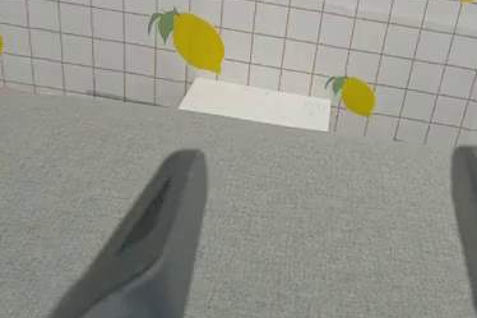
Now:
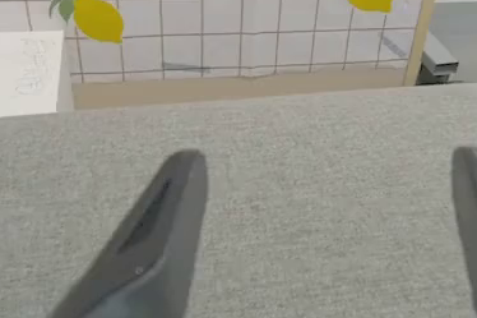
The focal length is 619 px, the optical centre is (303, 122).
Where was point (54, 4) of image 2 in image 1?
[330, 80]
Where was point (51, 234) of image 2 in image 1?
[413, 186]
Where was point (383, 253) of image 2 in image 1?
out of view
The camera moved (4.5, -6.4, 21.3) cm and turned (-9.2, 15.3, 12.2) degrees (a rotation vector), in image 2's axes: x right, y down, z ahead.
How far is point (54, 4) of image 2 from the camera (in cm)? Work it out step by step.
In image 1: (330, 80)
Lens distortion: small
With the camera's turn undone = (330, 80) rotated by (9.2, -15.3, -12.2) degrees = (141, -11)
Shift in x = 141 - 54 = 87 px
Pixels from centre = 141 - 303 = -162 px
Depth = (focal length * move right - pixels from centre * move ahead) / shift = (619 * 4.5 - (-162) * 21.3) / 87 = (2785.5 - (-3450.6)) / 87 = 6236.1 / 87 = 71.7 cm
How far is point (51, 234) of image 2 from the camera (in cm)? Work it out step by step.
In image 1: (413, 186)
Lens distortion: small
With the camera's turn undone = (413, 186) rotated by (9.2, -15.3, -12.2) degrees = (248, 80)
Shift in x = 248 - 51 = 197 px
Pixels from centre = 248 - 303 = -55 px
Depth = (focal length * move right - pixels from centre * move ahead) / shift = (619 * 4.5 - (-55) * 21.3) / 197 = (2785.5 - (-1171.5)) / 197 = 3957 / 197 = 20.1 cm
